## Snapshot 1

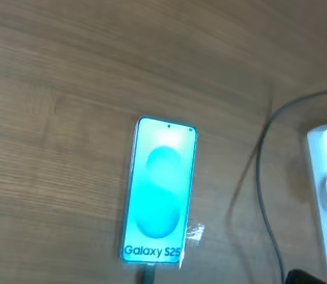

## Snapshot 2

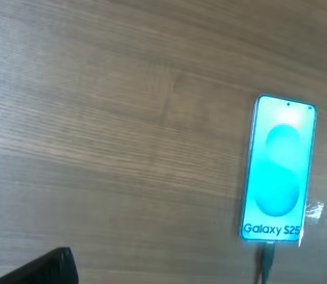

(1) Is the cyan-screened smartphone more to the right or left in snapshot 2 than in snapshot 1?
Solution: Right
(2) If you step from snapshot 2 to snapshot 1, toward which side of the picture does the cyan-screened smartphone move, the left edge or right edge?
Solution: Left edge
